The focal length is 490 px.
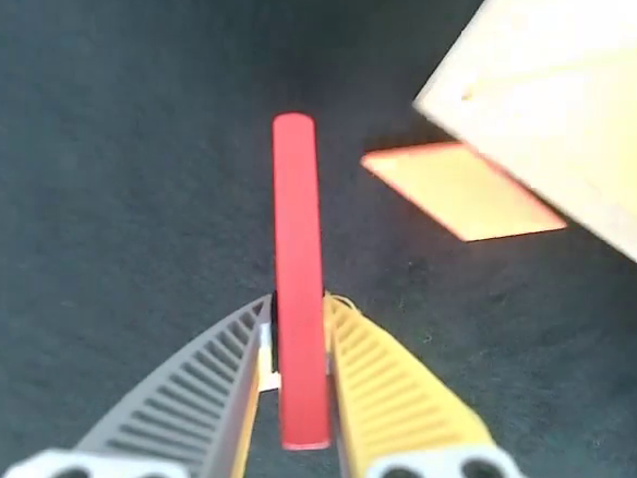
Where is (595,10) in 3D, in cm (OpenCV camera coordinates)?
(8.4, -6.9, 15.1)

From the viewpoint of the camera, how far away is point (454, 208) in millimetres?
179

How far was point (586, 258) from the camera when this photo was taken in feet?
0.63

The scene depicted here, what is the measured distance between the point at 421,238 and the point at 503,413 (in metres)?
0.10

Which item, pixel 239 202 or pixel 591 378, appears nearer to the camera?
pixel 239 202

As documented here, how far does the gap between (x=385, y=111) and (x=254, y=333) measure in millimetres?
92

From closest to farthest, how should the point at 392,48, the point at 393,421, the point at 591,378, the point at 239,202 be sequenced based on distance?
1. the point at 393,421
2. the point at 392,48
3. the point at 239,202
4. the point at 591,378

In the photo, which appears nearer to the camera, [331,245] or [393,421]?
[393,421]

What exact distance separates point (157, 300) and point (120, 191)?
47 mm

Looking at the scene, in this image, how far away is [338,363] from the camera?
104mm

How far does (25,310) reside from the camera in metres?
0.20

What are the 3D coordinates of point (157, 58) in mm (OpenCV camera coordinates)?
(-51, -58, 158)

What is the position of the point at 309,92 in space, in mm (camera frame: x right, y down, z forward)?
(-3, -48, 163)

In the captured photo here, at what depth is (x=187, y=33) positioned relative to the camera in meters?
0.15

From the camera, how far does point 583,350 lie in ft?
0.69

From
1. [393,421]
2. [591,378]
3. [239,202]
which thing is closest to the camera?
[393,421]

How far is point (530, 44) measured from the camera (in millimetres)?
155

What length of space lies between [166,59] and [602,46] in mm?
137

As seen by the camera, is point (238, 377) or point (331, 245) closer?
point (238, 377)

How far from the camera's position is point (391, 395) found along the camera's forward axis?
0.310ft

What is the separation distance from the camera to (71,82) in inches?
6.34

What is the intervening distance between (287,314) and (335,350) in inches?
0.52
